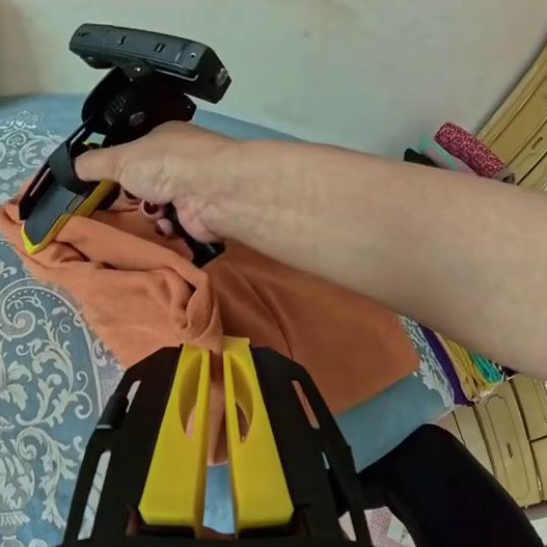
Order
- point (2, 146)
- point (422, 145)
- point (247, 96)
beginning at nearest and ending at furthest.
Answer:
point (2, 146) → point (247, 96) → point (422, 145)

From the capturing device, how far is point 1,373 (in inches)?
7.45

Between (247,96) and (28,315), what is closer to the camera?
(28,315)

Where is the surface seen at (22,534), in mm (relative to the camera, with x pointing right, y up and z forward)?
(-199, -200, 106)

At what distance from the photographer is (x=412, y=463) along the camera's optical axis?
380 mm

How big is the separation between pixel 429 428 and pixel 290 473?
492 millimetres

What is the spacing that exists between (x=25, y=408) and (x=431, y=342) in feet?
2.345

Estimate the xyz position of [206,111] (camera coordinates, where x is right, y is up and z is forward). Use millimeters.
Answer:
(-183, 511, 841)

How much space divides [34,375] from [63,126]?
0.574 m

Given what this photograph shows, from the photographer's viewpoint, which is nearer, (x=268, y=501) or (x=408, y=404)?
(x=268, y=501)

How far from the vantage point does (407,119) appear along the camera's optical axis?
123.2 centimetres

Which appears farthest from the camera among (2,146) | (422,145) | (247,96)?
(422,145)

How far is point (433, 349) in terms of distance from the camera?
23.11 inches

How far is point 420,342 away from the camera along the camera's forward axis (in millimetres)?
580

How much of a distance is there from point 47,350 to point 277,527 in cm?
29.5

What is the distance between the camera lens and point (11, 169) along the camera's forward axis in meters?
0.367

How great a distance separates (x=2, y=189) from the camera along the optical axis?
0.333 meters

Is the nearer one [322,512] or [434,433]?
[322,512]

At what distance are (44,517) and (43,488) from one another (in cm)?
2.7

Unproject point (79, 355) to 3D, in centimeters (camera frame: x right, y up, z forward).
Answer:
(-19.8, -7.6, 24.5)

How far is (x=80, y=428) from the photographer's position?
19.9 cm

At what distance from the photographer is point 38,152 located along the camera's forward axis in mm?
424

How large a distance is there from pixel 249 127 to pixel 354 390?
860 mm
